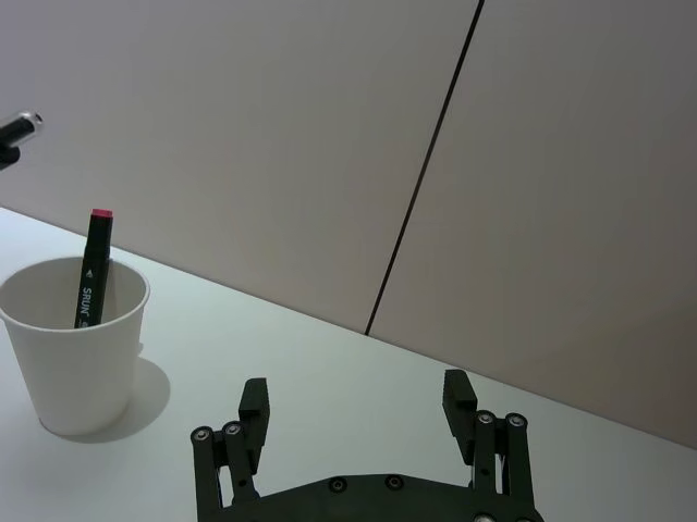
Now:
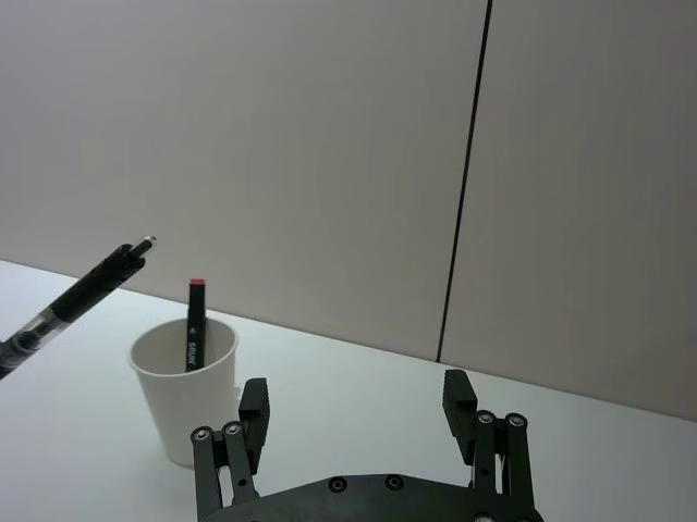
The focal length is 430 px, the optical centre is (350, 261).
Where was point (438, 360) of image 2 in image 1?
[367, 333]
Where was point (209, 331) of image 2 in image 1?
[112, 276]
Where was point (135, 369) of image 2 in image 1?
[4, 317]
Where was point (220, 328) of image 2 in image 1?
[127, 275]
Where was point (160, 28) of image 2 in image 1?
out of view
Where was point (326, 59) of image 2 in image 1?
out of view
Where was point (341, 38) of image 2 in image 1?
out of view
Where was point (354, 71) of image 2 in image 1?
out of view
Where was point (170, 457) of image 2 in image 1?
[44, 424]
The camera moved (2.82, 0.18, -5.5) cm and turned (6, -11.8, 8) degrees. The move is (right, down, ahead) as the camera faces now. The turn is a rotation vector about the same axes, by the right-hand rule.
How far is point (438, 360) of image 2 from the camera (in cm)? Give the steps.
Match in image 1: (367, 333)
Lens distortion: small
Without the rotation = (367, 333) rotated by (-6, 11.8, -8) degrees = (473, 374)
Disparity in x = 473 - 438 = 35 px
Pixels from centre = 473 - 350 = 123 px
Depth = (focal length × move right - pixels from centre × move ahead) / disparity = (430 × 2.82 - 123 × (-5.5)) / 35 = (1212.6 - (-676.5)) / 35 = 1889.1 / 35 = 54.0 cm
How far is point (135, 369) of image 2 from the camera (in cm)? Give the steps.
Match in image 1: (4, 317)
Lens distortion: small
Without the rotation = (4, 317) rotated by (-6, 11.8, -8) degrees = (137, 391)
Disparity in y = 391 - 369 = 22 px
Pixels from centre = 391 - 261 = 130 px
Depth = (focal length × move down - pixels from centre × move ahead) / disparity = (430 × 0.18 - 130 × (-5.5)) / 22 = (77.4 - (-715)) / 22 = 792.4 / 22 = 36.0 cm
